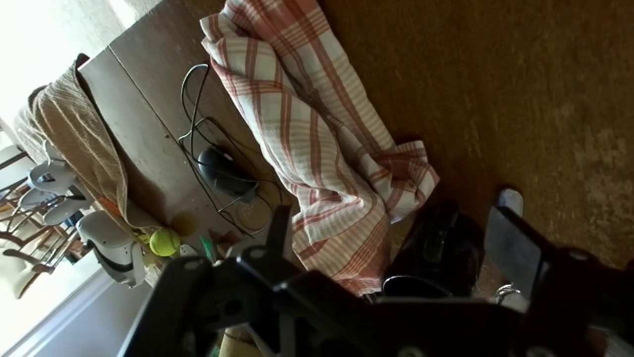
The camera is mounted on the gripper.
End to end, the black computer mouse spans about 0.104m.
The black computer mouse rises 0.031m from the table.
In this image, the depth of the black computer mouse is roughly 0.529m.
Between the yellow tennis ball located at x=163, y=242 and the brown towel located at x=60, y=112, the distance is 0.339m.
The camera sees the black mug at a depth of 0.319m.
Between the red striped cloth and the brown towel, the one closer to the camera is the red striped cloth.
